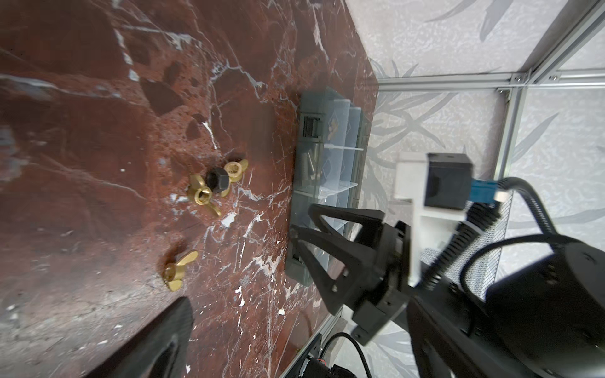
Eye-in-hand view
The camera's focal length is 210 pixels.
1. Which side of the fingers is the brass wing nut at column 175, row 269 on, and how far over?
Left 10.9 cm.
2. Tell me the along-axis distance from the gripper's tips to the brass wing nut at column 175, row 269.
7.3 cm.
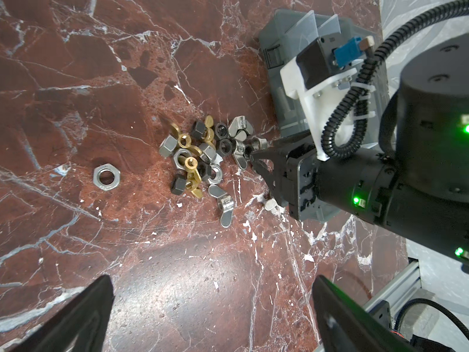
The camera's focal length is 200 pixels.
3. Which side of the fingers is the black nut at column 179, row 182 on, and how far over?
Left 3.9 cm.
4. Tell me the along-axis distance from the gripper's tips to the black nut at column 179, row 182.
13.4 cm.
